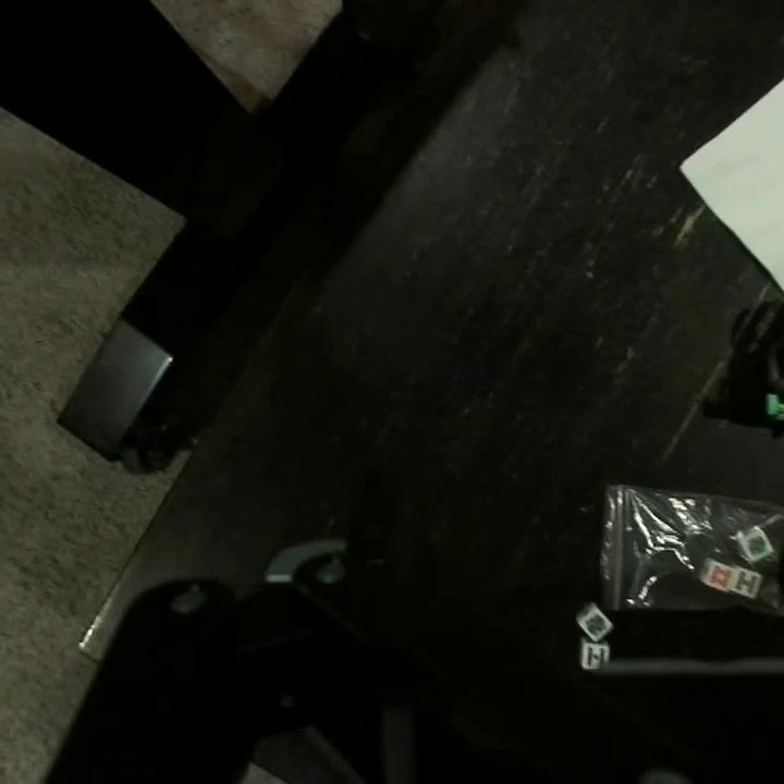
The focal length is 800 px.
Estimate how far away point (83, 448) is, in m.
0.977
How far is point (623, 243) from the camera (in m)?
0.521
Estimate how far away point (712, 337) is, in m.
0.516
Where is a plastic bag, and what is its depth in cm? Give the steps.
Position in the image: (690, 548)
Edges: (602, 547), (781, 552)
Span in the image = √((781 - 602)² + (552 - 547)²) = 179 px
Actual span ≈ 11.0 cm
Depth = focal length · actual span / span in the image = 800 · 11.0 / 179 = 49.2 cm
